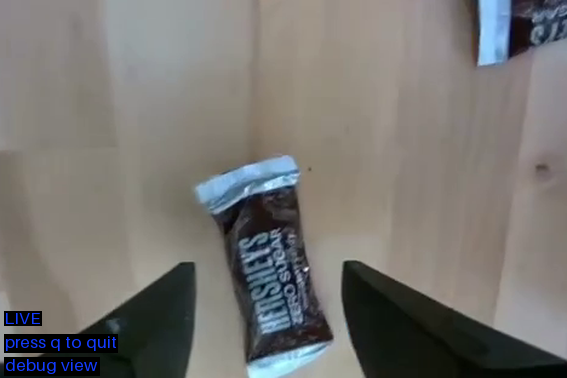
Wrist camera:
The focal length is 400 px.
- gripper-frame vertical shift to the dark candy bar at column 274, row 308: 15 millimetres down
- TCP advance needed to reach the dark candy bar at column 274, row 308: 10 millimetres
